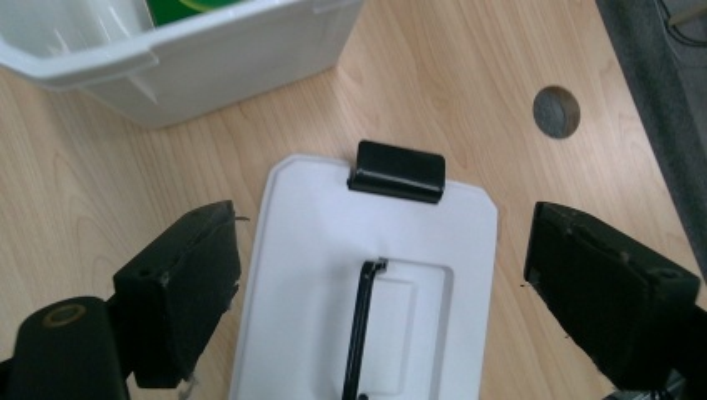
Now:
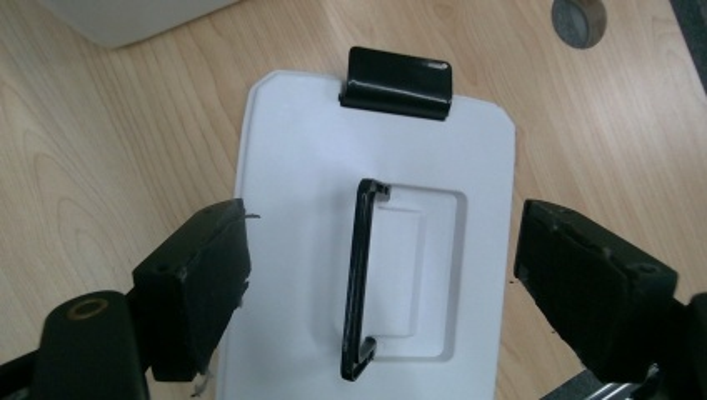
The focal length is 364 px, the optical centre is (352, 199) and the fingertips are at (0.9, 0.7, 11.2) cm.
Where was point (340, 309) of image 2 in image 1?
[341, 364]
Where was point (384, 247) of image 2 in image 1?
[380, 314]
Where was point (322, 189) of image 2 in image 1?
[329, 261]
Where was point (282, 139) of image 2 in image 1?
[296, 216]
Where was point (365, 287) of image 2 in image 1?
[364, 344]
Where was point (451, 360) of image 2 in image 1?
out of view
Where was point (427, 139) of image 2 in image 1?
[422, 220]
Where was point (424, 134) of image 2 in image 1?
[419, 215]
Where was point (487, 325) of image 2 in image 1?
[467, 386]
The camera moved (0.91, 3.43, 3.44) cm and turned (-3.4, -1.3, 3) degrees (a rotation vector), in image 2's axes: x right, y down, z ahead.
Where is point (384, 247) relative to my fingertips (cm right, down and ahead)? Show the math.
In image 1: (380, 314)
Lens distortion: small
Without the rotation = (380, 314) rotated by (3.4, 1.3, -3) degrees = (393, 289)
Shift in y = 289 - 247 = 42 px
Pixels from centre = 289 - 199 = 90 px
Depth = (focal length * move down - pixels from centre * move ahead) / shift = (364 * 3.43 - 90 * 3.44) / 42 = (1248.52 - 309.6) / 42 = 938.92 / 42 = 22.4 cm
Right of the camera = (x - centre x) * depth / focal length = (384 - 352) * 22.4 / 364 = 2.0 cm
Down from the camera = (y - centre y) * depth / focal length = (247 - 199) * 22.4 / 364 = 3.0 cm
From the fingertips = (right, down, depth) - fingertips = (2.0, 3.0, 22.4) - (0.9, 0.7, 11.2) = (1.1, 2.3, 11.2) cm
If I closed now, would that point be between the fingertips? no
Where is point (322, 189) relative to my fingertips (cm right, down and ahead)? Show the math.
In image 1: (329, 261)
Lens distortion: small
Without the rotation = (329, 261) rotated by (3.4, 1.3, -3) degrees = (340, 240)
Shift in y = 240 - 189 = 51 px
Pixels from centre = 240 - 199 = 41 px
Depth = (focal length * move down - pixels from centre * move ahead) / shift = (364 * 3.43 - 41 * 3.44) / 51 = (1248.52 - 141.04) / 51 = 1107.48 / 51 = 21.7 cm
Right of the camera = (x - centre x) * depth / focal length = (322 - 352) * 21.7 / 364 = -1.8 cm
Down from the camera = (y - centre y) * depth / focal length = (189 - 199) * 21.7 / 364 = -0.6 cm
From the fingertips = (right, down, depth) - fingertips = (-1.8, -0.6, 21.7) - (0.9, 0.7, 11.2) = (-2.7, -1.3, 10.5) cm
If I closed now, would that point be between the fingertips? no
